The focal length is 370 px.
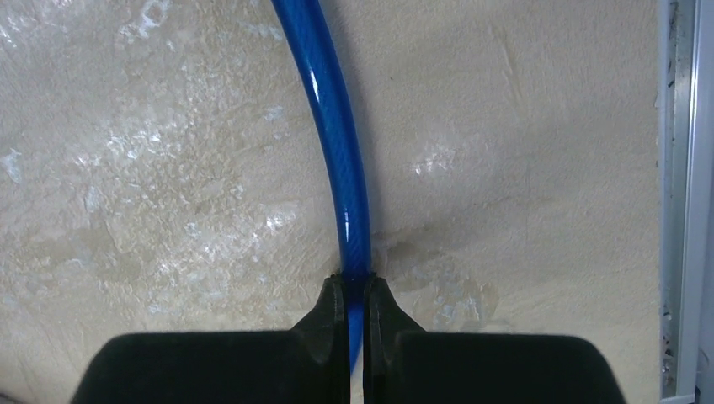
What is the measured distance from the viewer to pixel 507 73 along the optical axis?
0.118 meters

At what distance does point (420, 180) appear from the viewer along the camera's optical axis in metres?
0.136

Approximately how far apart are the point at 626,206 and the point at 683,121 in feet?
0.115

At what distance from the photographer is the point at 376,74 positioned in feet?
0.385

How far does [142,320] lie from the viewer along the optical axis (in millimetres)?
166

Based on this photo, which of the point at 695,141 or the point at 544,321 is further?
the point at 544,321

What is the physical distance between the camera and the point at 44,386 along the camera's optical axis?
0.100 feet

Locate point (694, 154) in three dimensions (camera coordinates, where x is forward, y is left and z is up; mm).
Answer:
(138, -127, 20)

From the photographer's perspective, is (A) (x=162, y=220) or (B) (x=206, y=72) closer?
(B) (x=206, y=72)

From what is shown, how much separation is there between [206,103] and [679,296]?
0.729ft

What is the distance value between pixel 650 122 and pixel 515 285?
8.0cm

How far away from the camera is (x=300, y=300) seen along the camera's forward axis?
162 mm

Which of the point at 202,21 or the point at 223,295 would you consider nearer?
the point at 202,21

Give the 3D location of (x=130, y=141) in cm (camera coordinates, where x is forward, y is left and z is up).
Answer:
(12.6, 8.1, 2.2)

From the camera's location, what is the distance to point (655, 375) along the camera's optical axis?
192mm

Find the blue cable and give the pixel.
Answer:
(337, 143)

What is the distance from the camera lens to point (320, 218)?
14.2cm

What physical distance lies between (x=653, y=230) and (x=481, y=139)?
87 mm
